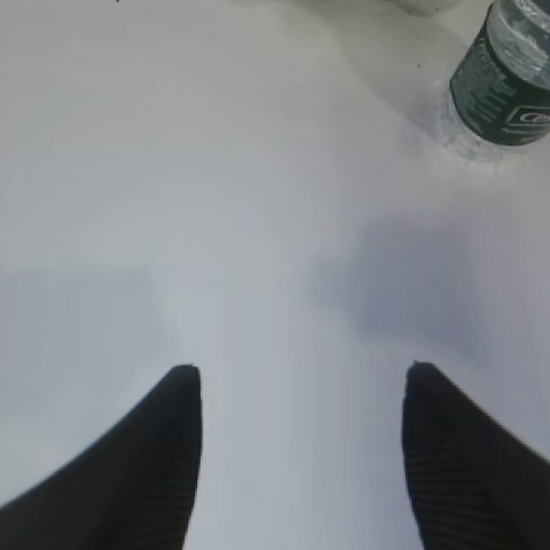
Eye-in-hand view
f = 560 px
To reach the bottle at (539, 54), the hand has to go right.
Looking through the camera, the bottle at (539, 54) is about 237 millimetres away.
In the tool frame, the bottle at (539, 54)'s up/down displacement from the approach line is 67 millimetres up.
